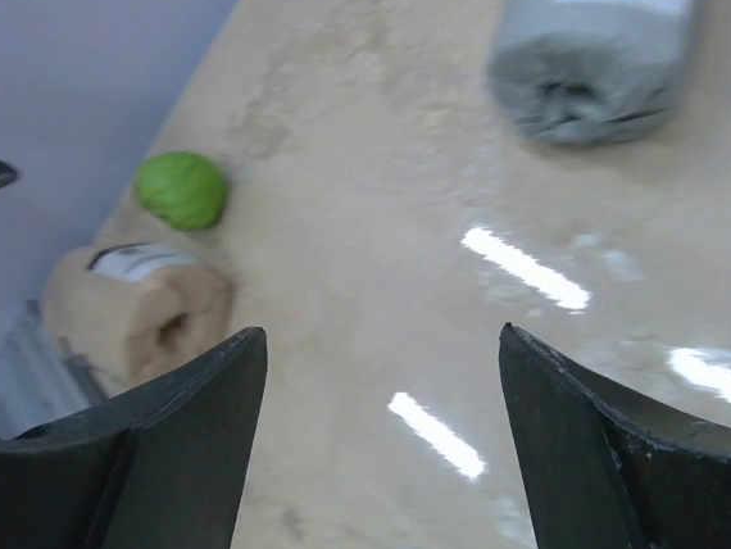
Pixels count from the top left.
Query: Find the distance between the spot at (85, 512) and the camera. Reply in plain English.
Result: The distance between the lens and the spot at (85, 512) is 6.2 cm.
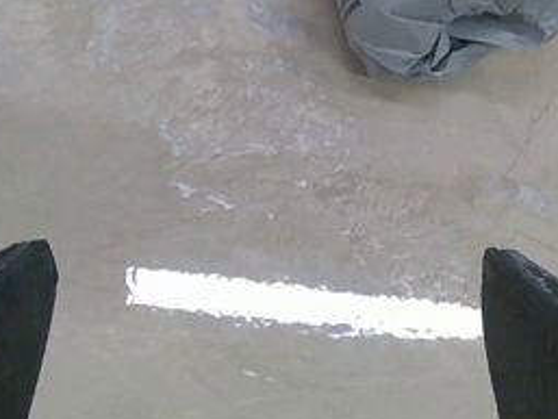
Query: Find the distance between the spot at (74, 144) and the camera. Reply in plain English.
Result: The distance between the lens and the spot at (74, 144) is 36.8 cm.
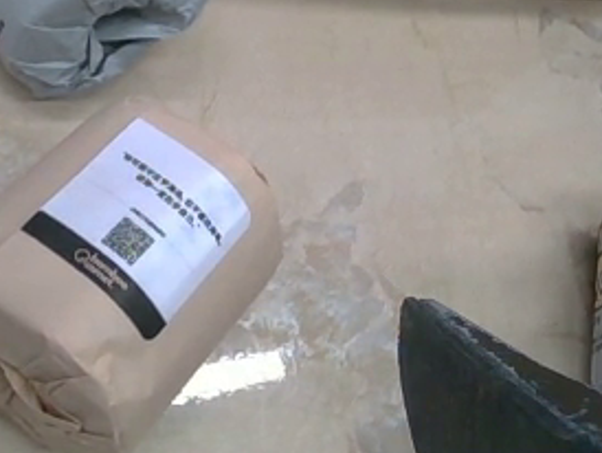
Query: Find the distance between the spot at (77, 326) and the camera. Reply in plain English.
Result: The distance between the lens and the spot at (77, 326) is 27.7 cm.
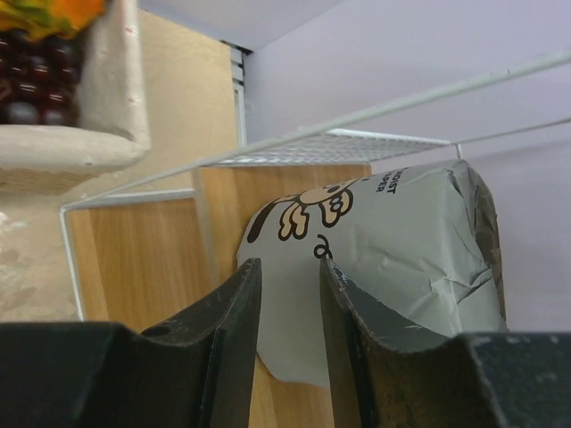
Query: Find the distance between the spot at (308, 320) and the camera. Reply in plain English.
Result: The distance between the lens and the spot at (308, 320) is 15.4 cm.
